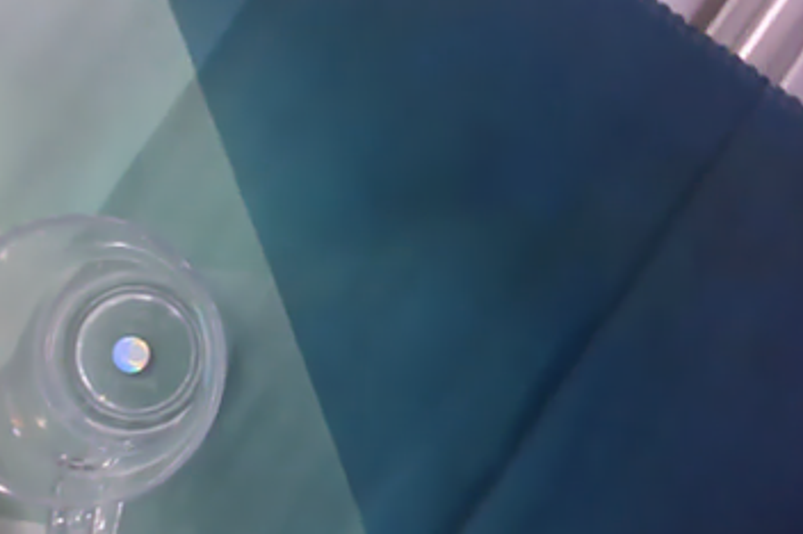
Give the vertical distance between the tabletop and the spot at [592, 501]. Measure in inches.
It's 0 in up.
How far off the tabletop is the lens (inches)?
The camera is at 17 in.
